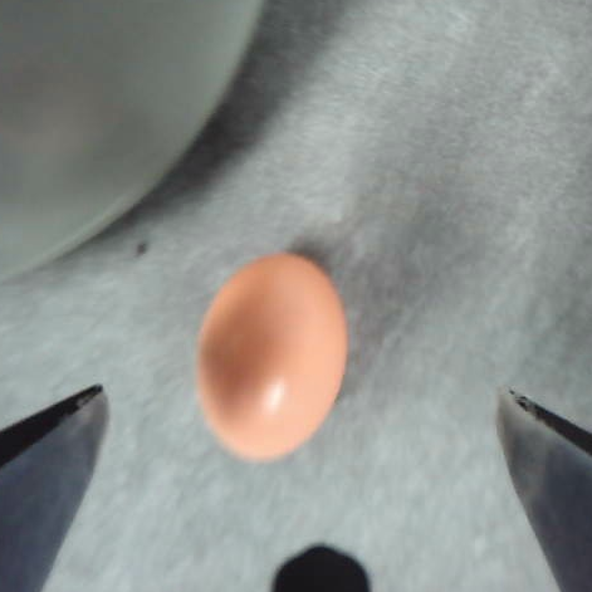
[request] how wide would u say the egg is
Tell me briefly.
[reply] 1.7 inches
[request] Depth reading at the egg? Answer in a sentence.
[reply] It's roughly 6.1 inches from the lens.
